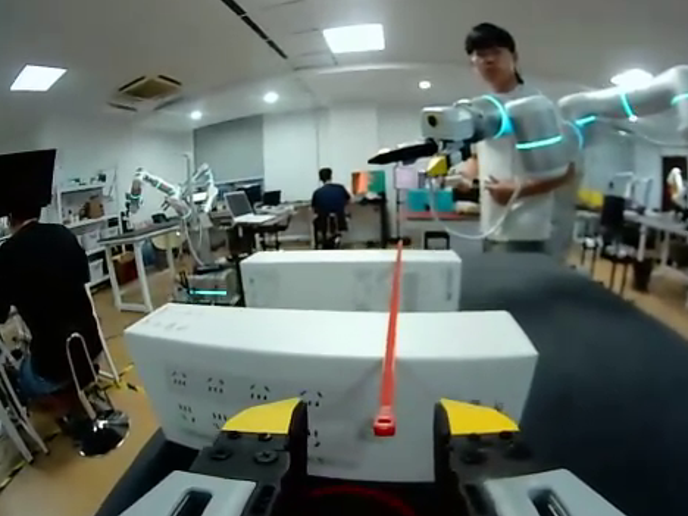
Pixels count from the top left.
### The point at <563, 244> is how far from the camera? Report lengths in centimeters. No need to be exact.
211 centimeters.

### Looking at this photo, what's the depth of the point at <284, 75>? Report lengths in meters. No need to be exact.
That's 3.66 meters.

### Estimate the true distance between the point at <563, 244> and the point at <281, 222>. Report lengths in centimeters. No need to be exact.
Best guess: 249 centimeters.

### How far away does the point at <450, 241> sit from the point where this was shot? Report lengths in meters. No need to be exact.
Around 1.83 meters.

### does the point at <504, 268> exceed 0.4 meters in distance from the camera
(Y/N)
Y

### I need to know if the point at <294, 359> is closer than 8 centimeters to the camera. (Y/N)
N

